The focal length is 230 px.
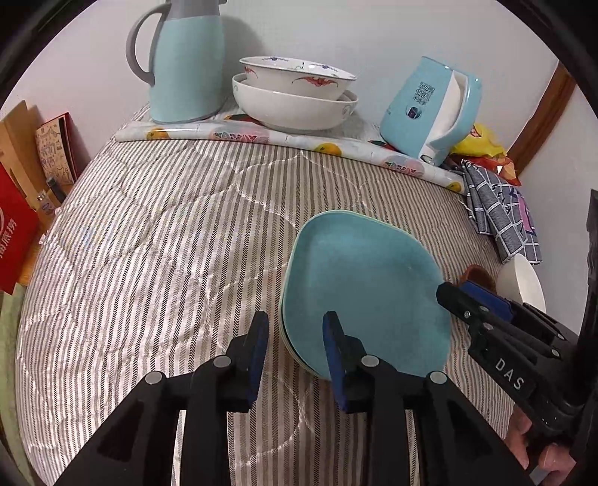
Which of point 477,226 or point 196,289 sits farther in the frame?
point 477,226

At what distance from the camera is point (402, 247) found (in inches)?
7.92

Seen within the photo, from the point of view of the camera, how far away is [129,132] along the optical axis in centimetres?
24.0

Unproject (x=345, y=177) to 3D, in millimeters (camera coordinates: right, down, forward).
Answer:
(66, -108, 283)

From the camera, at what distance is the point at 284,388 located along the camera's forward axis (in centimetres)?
15.1

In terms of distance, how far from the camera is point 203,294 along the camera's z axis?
0.175 m

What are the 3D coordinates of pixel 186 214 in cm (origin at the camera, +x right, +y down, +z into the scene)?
(-10.8, -4.5, 20.8)

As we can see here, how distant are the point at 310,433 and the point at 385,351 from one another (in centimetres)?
8.7

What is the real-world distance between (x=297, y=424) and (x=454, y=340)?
0.183 m

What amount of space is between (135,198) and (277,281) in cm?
18.6

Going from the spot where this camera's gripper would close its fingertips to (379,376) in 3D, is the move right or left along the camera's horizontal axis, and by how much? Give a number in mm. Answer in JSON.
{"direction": "right", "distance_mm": 29}

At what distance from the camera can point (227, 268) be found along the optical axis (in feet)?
0.624

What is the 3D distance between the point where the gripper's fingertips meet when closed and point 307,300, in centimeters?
4.2

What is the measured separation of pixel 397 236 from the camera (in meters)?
0.199

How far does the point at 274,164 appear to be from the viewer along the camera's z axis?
26.6cm

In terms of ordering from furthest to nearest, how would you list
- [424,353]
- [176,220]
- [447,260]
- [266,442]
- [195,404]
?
[447,260]
[176,220]
[424,353]
[266,442]
[195,404]

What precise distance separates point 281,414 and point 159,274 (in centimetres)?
15.0

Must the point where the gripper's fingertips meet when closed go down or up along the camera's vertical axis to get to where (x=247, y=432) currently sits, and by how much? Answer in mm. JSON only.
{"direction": "down", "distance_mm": 89}

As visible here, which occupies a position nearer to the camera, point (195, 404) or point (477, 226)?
point (195, 404)

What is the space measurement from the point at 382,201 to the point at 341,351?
0.782 ft

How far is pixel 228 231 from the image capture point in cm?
20.8

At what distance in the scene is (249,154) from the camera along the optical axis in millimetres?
270

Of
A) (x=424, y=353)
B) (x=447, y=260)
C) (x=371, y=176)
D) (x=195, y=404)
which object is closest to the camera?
(x=195, y=404)

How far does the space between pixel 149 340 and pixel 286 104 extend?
0.283 m

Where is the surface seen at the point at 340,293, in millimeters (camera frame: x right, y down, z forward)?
(37, 28, 184)

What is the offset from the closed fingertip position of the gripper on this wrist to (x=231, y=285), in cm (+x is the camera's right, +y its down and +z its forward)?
(-5.2, -1.4, 5.3)

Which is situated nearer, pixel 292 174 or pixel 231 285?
pixel 231 285
